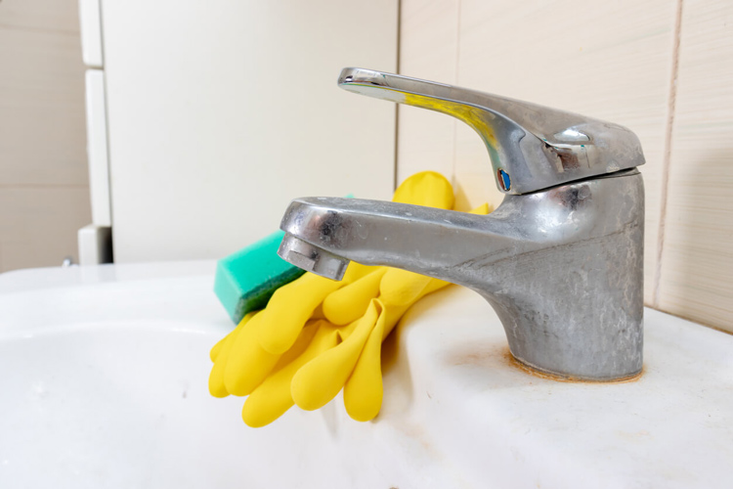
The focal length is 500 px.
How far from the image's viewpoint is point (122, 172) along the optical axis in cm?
62

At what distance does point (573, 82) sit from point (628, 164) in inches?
6.5

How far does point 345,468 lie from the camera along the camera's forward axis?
0.96 ft

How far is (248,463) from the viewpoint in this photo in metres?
0.37

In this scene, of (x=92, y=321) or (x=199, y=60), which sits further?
(x=199, y=60)

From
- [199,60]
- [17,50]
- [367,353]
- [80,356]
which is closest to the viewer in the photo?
[367,353]

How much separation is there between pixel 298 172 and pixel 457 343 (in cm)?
44

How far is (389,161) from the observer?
704 mm

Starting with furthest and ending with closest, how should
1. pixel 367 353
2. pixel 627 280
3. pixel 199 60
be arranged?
pixel 199 60 > pixel 367 353 > pixel 627 280

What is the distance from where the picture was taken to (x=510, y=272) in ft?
0.73

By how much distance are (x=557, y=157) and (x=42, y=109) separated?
3.44ft

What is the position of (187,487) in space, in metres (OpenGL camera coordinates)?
(-0.14, -0.19, -0.39)

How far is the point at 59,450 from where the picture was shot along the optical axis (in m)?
0.40

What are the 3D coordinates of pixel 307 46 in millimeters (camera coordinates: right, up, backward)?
(-77, 258, -653)

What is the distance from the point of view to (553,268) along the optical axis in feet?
0.75

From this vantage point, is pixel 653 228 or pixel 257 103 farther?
pixel 257 103

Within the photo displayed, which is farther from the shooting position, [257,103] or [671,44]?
[257,103]

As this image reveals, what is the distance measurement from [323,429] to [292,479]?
0.14 feet

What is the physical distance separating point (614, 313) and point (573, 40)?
0.74 ft

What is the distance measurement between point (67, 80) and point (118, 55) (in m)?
0.49

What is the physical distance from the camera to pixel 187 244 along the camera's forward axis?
2.16 ft

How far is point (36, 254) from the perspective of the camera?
3.31ft

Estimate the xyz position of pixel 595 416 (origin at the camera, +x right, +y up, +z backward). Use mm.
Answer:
(95, -71, -208)
